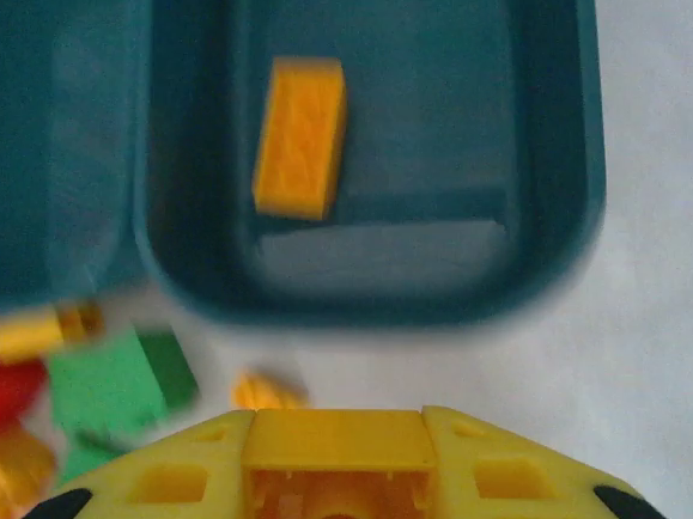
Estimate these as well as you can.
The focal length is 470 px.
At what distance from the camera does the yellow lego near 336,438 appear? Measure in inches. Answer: I'd say 2.9 in.
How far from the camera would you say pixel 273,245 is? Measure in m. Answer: I'd estimate 0.228 m.
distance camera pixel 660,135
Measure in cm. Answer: Roughly 20.6 cm.
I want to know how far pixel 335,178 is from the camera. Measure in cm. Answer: That's 22.2 cm.
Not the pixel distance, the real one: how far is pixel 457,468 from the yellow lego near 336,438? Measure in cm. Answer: Estimated: 1.9 cm.
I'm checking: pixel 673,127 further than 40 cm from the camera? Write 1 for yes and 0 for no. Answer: 0
